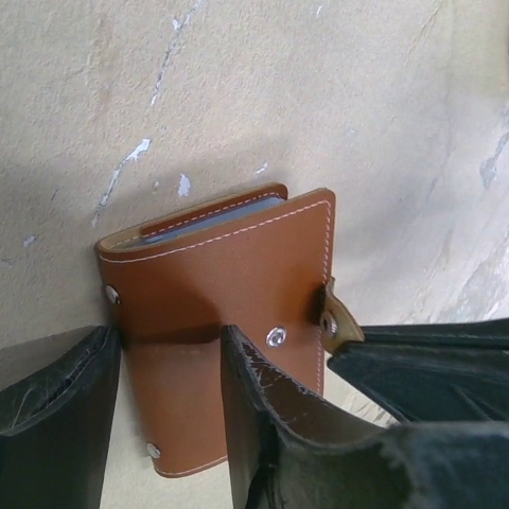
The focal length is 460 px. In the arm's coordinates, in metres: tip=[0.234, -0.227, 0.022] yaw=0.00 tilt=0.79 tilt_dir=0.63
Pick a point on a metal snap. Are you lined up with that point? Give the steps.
Metal snap: at (277, 333)
Spot straight below the gripper: (168, 335)
Error right in the picture ≈ 0.040 m
Error up in the picture ≈ -0.009 m
Picture right, in the arm's axes = (cos(yaw), sin(yaw)) = (cos(0.00), sin(0.00)) = (1.000, 0.000)
Picture up, in the arm's axes = (-sin(yaw), cos(yaw)) = (0.000, 1.000)
Move = error right × picture right + error up × picture up = 0.040 × (1.000, 0.000) + (-0.009) × (0.000, 1.000) = (0.040, -0.009) m
Target = tip + move = (0.234, -0.227) + (0.040, -0.009) = (0.274, -0.236) m
Length of the move = √(0.040² + (-0.009)²) = 0.041 m
Lined up (within 0.02 m)? 0.041 ≥ 0.02, so no
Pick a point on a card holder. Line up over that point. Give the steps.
Card holder: at (237, 273)
Spot straight below the gripper: (168, 335)
Error right in the picture ≈ 0.021 m
Error up in the picture ≈ 0.019 m
Picture right, in the arm's axes = (cos(yaw), sin(yaw)) = (cos(0.00), sin(0.00)) = (1.000, 0.000)
Picture up, in the arm's axes = (-sin(yaw), cos(yaw)) = (0.000, 1.000)
Move = error right × picture right + error up × picture up = 0.021 × (1.000, 0.000) + 0.019 × (0.000, 1.000) = (0.021, 0.019) m
Target = tip + move = (0.234, -0.227) + (0.021, 0.019) = (0.255, -0.208) m
Length of the move = √(0.021² + 0.019²) = 0.028 m
Lined up already (within 0.02 m)? 0.028 ≥ 0.02, so no
